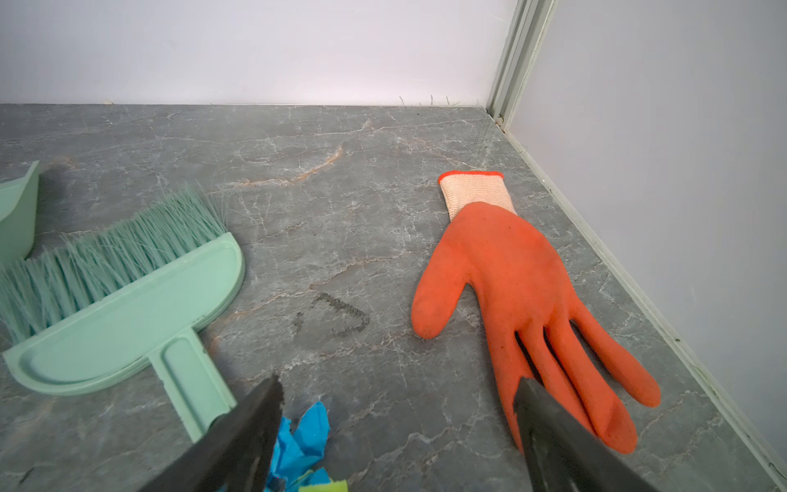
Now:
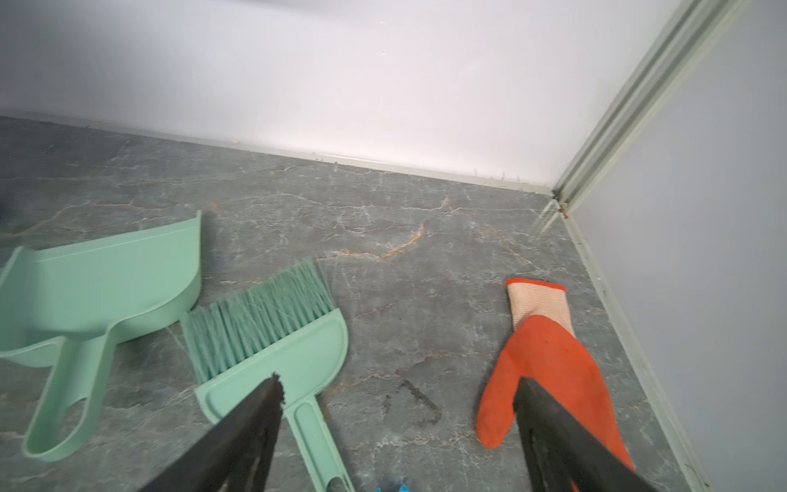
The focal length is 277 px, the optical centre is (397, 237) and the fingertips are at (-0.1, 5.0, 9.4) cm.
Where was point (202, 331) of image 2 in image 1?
[24, 286]
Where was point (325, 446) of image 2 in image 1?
[206, 382]
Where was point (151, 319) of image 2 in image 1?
out of view
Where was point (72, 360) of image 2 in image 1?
out of view
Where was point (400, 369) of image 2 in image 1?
[315, 283]
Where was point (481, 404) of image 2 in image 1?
[415, 294]
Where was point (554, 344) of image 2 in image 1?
[494, 222]
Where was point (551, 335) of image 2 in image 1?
[490, 214]
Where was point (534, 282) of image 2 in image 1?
[467, 172]
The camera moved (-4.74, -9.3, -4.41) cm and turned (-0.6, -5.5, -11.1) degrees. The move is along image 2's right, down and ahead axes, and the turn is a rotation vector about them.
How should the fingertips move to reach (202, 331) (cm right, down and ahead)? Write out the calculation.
Match in image 1: (24, 286)
Lens distortion: small
With the camera's turn undone = (24, 286) rotated by (0.6, 5.5, 11.1) degrees = (89, 216)
Shift in y = 216 - 331 = -115 px
Pixels from centre = 216 - 237 = -21 px
Depth = (focal length * move down - pixels from centre * move ahead) / shift = (277 * (-9.3) - (-21) * (-4.41)) / (-115) = (-2576.1 - 92.61) / (-115) = -2668.71 / (-115) = 23.2 cm
Right of the camera ≈ -16.5 cm
Down from the camera ≈ 7.4 cm
From the fingertips = (right, down, depth) - fingertips = (-16.5, 7.4, 23.2) - (-0.1, 5.0, 9.4) = (-16.4, 2.4, 13.8) cm
Is that point where the fingertips would close? no
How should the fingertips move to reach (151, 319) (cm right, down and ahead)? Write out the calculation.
Match in image 1: out of view, so can't triangulate
Depth by eye ≈ 22.3 cm
Right of the camera ≈ -19.9 cm
Down from the camera ≈ 6.2 cm
From the fingertips = (right, down, depth) - fingertips = (-19.9, 6.2, 22.3) - (-0.1, 5.0, 9.4) = (-19.8, 1.2, 12.9) cm
Is that point where the fingertips would close? no
